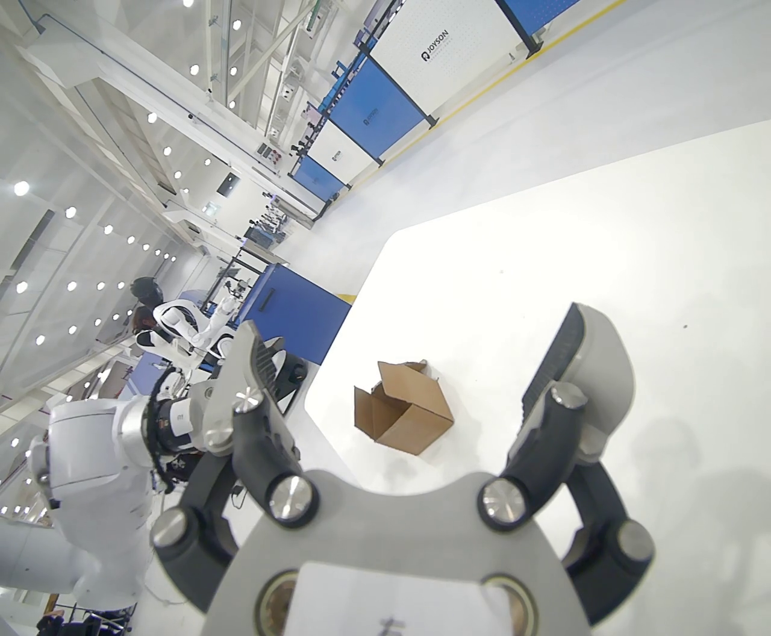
Input: Is the brown carton at (405, 416) too wide to grasp if the fingers open to 7.6 centimeters?
Output: Yep
Input: So to get the white label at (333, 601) to the brown carton at (405, 416), are we moving it closer to the camera or farther from the camera?
Output: Farther
